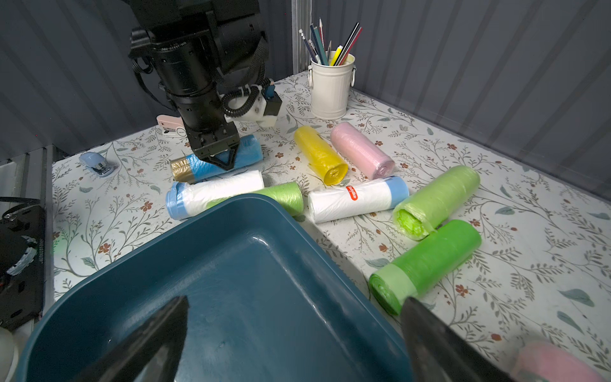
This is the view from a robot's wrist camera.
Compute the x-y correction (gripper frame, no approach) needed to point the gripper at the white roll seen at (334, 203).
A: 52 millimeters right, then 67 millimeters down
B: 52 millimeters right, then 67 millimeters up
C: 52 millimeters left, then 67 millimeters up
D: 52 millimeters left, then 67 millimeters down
A
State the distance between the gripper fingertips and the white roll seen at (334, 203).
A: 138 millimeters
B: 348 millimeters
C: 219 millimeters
C
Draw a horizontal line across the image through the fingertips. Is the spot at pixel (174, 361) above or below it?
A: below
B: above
A
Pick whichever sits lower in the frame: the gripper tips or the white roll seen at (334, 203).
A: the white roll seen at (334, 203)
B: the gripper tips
B
